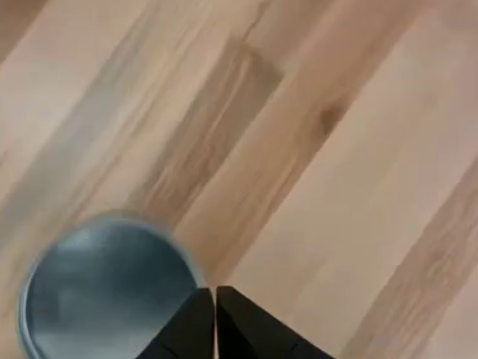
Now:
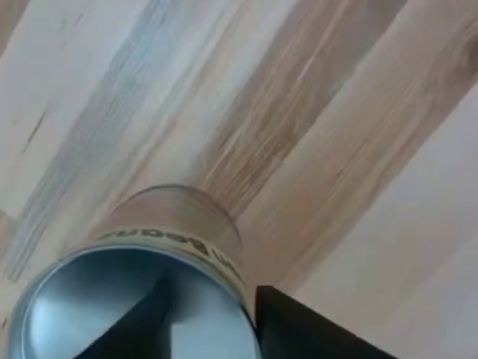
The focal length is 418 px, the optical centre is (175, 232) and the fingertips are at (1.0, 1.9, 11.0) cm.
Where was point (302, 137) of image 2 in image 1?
[215, 173]
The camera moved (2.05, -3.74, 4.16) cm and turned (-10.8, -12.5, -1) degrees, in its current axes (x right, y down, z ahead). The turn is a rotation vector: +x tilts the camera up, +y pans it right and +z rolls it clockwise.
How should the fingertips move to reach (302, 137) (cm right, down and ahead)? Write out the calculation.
In image 1: (215, 173)
Lens distortion: small
Corrected for the turn = (215, 173) rotated by (10.8, 12.5, 1) degrees = (317, 86)
Parallax in y = 86 - 137 = -51 px
Pixels from centre = 86 - 232 = -146 px
Depth = (focal length × move down - pixels from centre × move ahead) / parallax = (418 × (-3.74) - (-146) × 4.16) / (-51) = (-1563.32 - (-607.36)) / (-51) = -955.96 / (-51) = 18.7 cm
Right of the camera = (x - centre x) × depth / focal length = (302 - 175) × 18.7 / 418 = 5.7 cm
Down from the camera = (y - centre y) × depth / focal length = (137 - 232) × 18.7 / 418 = -4.2 cm
Offset = (right, down, depth) - fingertips = (5.7, -4.2, 18.7) - (1.0, 1.9, 11.0) = (4.7, -6.1, 7.7) cm
Between the fingers? no
